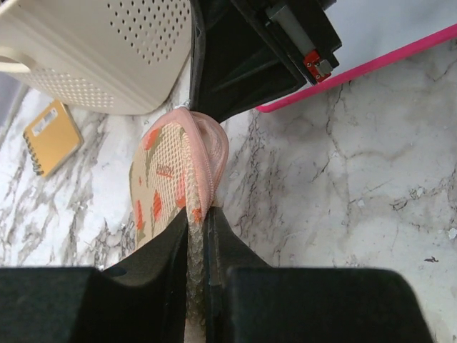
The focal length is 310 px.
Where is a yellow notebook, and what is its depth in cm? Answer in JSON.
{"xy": [51, 135], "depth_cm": 45.4}
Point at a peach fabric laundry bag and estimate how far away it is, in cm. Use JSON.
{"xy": [179, 161], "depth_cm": 16.7}
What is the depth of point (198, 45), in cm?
15.2
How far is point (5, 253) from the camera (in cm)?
44.0
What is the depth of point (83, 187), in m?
0.410
